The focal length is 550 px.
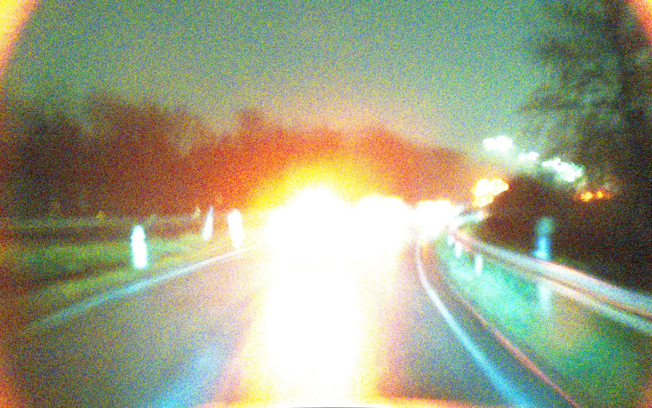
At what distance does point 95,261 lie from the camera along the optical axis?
14.6 meters

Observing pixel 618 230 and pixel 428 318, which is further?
pixel 618 230

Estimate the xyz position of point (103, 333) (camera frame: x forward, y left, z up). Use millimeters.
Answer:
(6263, 2610, -1444)

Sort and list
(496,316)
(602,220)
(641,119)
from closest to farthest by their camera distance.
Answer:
(496,316) < (641,119) < (602,220)

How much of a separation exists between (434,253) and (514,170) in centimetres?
542

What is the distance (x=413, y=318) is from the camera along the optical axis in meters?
7.17

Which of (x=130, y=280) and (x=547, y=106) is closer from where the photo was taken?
(x=130, y=280)

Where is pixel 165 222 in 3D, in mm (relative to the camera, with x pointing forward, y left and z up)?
(30730, 9289, -1160)

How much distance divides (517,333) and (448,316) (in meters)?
1.24

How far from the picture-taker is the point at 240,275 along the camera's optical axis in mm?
10907

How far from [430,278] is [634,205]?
385cm

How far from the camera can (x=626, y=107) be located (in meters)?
27.6

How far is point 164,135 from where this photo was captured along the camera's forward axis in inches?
2348

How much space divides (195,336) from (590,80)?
28.4m

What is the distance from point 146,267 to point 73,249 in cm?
499

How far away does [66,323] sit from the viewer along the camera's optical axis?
22.4 feet

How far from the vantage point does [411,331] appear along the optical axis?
255 inches

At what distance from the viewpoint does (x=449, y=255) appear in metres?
14.4

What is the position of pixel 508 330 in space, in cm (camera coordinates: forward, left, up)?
(645, -209, -146)

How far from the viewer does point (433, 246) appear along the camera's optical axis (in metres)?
17.7

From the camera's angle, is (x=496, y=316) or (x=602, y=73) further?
(x=602, y=73)

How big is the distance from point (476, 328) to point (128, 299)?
17.3 ft

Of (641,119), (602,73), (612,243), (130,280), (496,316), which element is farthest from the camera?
(602,73)
